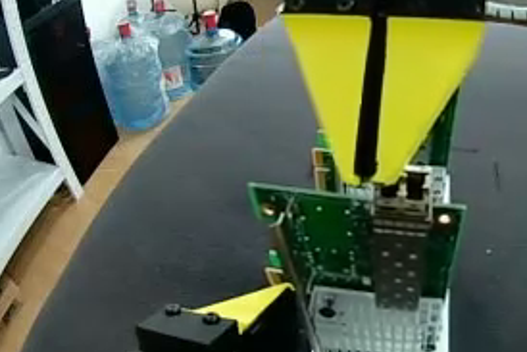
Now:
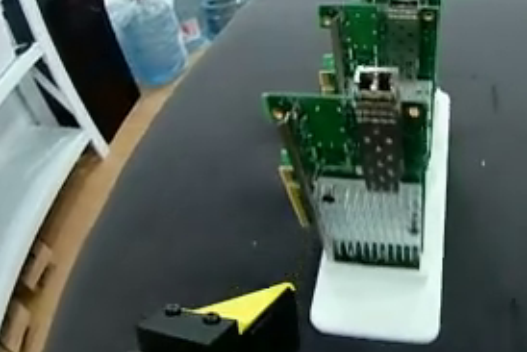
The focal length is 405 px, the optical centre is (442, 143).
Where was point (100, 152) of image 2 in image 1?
[74, 193]
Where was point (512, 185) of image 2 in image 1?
[521, 274]
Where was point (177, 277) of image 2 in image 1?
out of view
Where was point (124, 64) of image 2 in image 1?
[104, 105]
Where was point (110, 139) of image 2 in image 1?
[85, 181]
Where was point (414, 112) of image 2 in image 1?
[444, 219]
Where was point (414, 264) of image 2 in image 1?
out of view
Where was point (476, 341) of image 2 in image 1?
out of view
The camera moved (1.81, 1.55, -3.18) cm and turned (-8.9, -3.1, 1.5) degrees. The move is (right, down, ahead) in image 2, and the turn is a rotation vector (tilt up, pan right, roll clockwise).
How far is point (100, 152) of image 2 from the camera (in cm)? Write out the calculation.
In image 1: (74, 193)
Lens distortion: too large to triangulate
Estimated depth ≈ 119.9 cm
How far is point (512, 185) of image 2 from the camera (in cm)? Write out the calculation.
In image 1: (521, 274)
Lens distortion: too large to triangulate
Estimated depth ≈ 31.5 cm
